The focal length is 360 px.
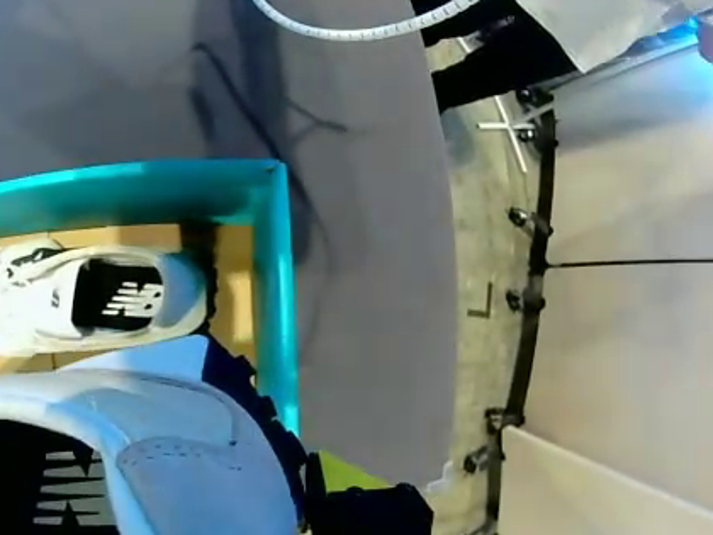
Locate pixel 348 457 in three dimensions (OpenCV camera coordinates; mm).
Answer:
(-2, 209, 360)

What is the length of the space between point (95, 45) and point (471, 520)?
2066 mm

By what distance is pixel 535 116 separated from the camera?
155.6 cm

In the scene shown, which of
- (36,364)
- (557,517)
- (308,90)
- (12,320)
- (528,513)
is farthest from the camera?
(528,513)

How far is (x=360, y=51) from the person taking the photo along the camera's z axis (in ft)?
1.343

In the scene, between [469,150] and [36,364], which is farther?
[469,150]

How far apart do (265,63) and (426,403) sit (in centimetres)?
43.9

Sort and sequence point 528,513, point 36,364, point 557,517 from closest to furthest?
point 36,364 → point 557,517 → point 528,513

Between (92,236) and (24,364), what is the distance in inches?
6.03

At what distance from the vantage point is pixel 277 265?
211 millimetres

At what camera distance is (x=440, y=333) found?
0.413 metres

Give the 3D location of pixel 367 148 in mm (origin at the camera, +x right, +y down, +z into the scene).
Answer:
(16, -135, 396)

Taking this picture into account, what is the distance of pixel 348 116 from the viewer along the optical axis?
15.42 inches

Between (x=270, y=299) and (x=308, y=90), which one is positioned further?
(x=308, y=90)

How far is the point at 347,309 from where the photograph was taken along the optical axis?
0.371m

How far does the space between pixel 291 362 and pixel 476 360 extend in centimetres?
136.9

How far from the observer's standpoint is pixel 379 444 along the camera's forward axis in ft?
1.233

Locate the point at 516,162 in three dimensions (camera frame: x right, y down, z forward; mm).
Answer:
(803, -529, 1599)

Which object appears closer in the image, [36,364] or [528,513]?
[36,364]

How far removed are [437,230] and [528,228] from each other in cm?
133.6

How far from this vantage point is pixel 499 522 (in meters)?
1.289

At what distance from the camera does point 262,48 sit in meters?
0.361

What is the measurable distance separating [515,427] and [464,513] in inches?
20.35
